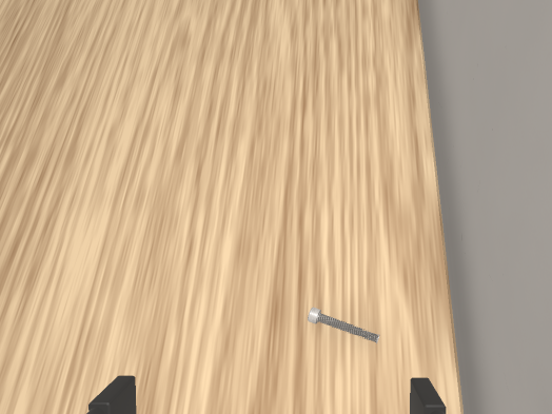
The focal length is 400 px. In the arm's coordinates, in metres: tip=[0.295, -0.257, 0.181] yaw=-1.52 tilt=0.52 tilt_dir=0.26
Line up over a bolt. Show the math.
Bolt: at (338, 324)
Where the gripper would land: (304, 400)
Gap right in the image ≈ 0.022 m
Gap up in the image ≈ 0.042 m
Image right, in the arm's axes = (cos(yaw), sin(yaw)) = (cos(-1.52), sin(-1.52)) = (0.051, -0.999)
Image up, in the arm's axes = (-sin(yaw), cos(yaw)) = (0.999, 0.051)
Move = gap right * image right + gap up * image up = 0.022 * (0.051, -0.999) + 0.042 * (0.999, 0.051) = (0.043, -0.020) m
Target = tip + move = (0.295, -0.257) + (0.043, -0.020) = (0.338, -0.277) m
Length of the move = sqrt(0.043^2 + (-0.020)^2) = 0.047 m
Already lined up (within 0.02 m)? 0.047 >= 0.02, so no
